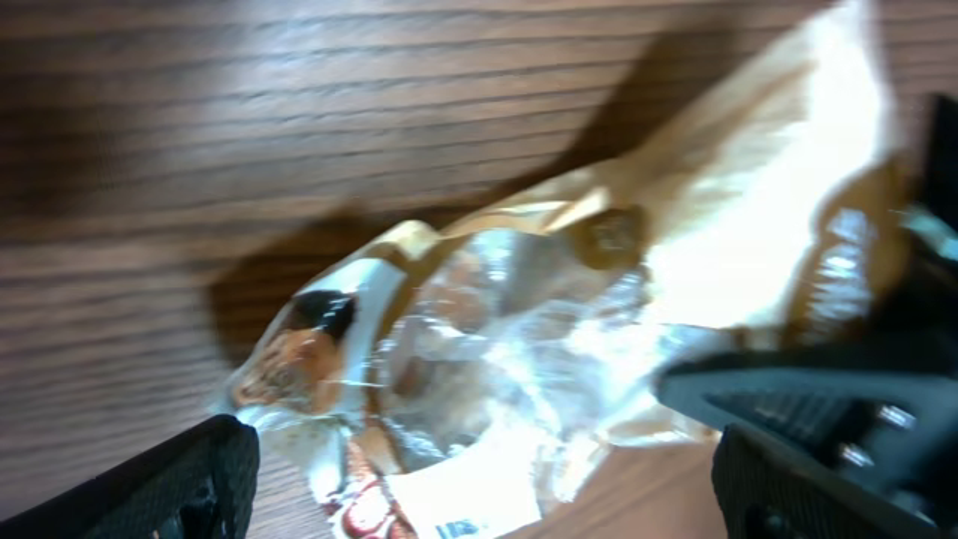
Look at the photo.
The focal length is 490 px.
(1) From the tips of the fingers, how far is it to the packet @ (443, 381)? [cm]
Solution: 3.7 cm
